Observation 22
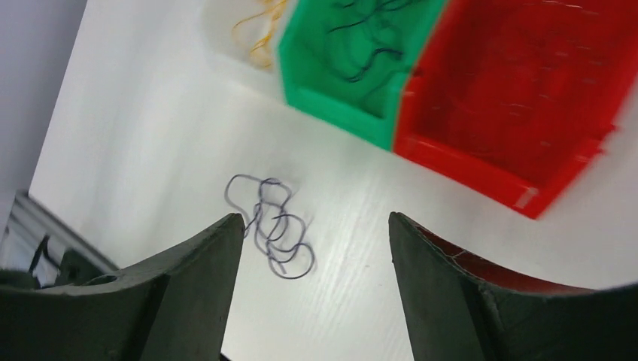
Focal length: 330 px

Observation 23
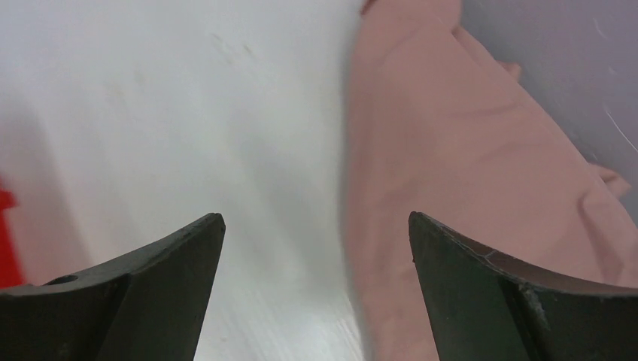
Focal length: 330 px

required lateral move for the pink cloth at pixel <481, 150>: Right
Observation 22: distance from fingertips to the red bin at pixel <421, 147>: 5.5 inches
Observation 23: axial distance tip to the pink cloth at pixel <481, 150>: 3.3 inches
